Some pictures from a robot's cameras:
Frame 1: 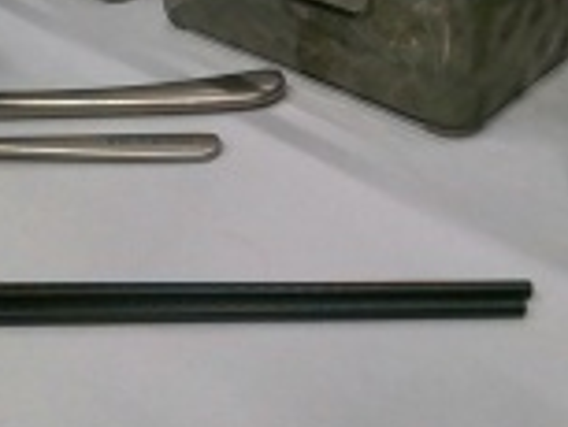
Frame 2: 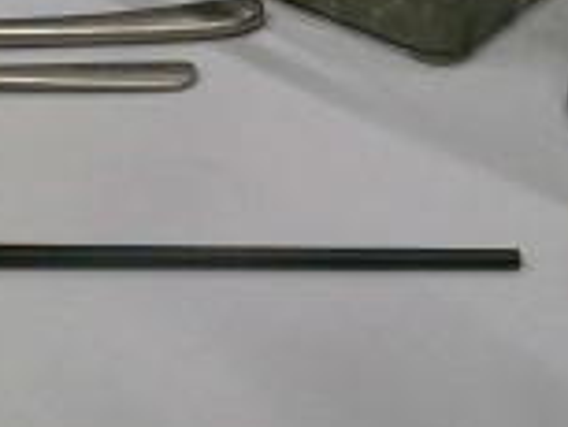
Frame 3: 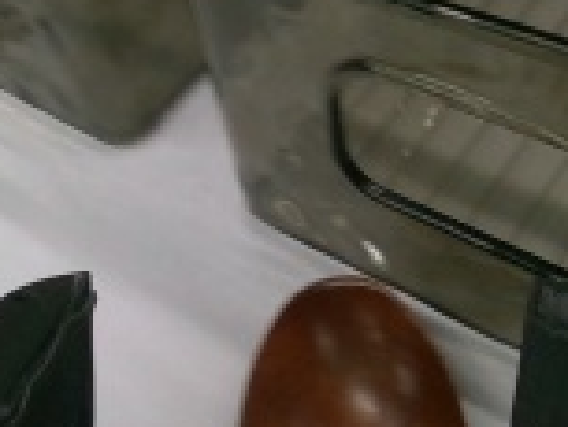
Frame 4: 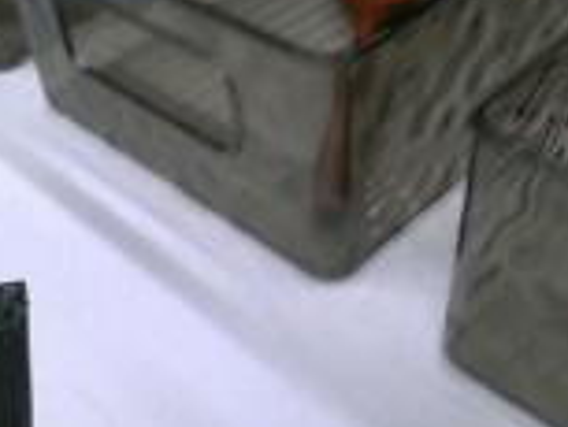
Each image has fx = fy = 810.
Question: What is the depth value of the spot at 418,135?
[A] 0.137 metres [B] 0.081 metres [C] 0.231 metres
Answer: [C]

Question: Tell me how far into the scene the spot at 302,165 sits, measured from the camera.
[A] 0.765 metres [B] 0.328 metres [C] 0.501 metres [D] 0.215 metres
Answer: [D]

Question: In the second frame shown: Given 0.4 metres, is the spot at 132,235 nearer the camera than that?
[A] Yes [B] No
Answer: [A]

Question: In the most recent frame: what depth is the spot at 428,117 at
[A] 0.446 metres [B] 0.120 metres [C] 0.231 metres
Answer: [C]

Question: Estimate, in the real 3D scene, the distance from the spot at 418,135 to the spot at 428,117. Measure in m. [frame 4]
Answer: 0.006 metres

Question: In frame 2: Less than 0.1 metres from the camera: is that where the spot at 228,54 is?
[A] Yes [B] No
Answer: [B]

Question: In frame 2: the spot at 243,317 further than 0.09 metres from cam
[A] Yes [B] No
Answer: [A]

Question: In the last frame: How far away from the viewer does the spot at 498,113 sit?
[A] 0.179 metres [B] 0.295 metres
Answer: [A]

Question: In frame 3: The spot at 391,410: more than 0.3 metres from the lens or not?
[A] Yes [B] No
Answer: [B]

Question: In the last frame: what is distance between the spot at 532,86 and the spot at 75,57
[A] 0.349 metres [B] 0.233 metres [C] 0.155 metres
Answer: [C]

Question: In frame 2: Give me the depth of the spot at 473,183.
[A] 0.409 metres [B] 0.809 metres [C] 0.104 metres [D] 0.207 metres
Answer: [D]

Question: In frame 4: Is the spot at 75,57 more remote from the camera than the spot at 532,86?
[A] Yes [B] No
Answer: [A]

